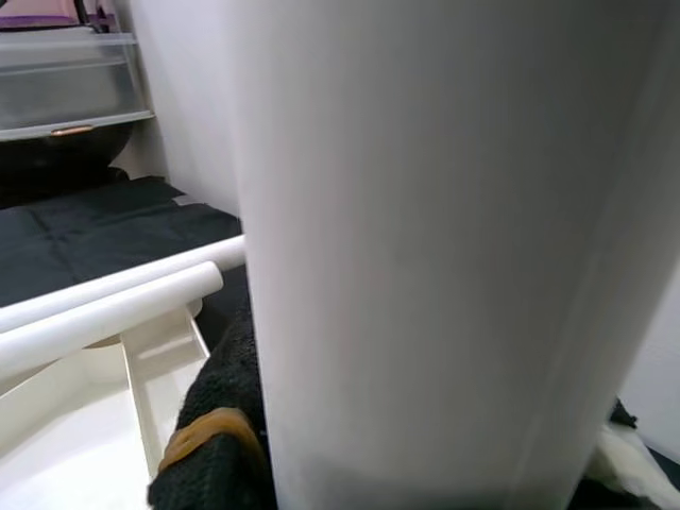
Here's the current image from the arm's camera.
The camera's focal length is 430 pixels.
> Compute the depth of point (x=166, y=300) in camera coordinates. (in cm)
27.9
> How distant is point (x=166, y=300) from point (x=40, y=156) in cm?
65.1
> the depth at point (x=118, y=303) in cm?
26.5
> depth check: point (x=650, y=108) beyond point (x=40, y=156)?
no
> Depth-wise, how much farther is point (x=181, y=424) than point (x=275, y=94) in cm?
2.3
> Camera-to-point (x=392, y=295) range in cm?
4.7
